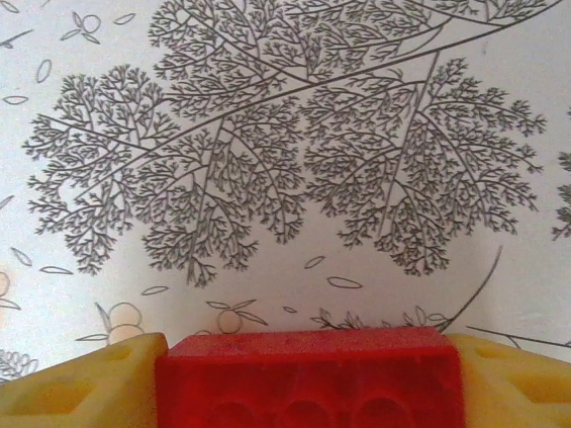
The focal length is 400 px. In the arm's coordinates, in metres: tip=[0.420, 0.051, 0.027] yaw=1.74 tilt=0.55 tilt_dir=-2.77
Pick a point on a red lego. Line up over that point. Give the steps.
Red lego: pixel (307, 381)
Where the gripper would land: (305, 355)
Gap right in the picture ~ 0.001 m
Gap up in the picture ~ -0.003 m
Picture right, in the arm's axes = (cos(yaw), sin(yaw)) = (cos(1.74), sin(1.74)) = (-0.168, 0.986)
Picture up, in the arm's axes = (-sin(yaw), cos(yaw)) = (-0.986, -0.168)
Move = gap right * picture right + gap up * picture up = 0.001 * (-0.168, 0.986) + (-0.003) * (-0.986, -0.168) = (0.003, 0.001) m
New position = tip + move = (0.420, 0.051) + (0.003, 0.001) = (0.423, 0.052) m
Distance to move = sqrt(0.003**2 + 0.001**2) = 0.003 m
Lined up already (within 0.02 m)? 0.003 < 0.02, so yes
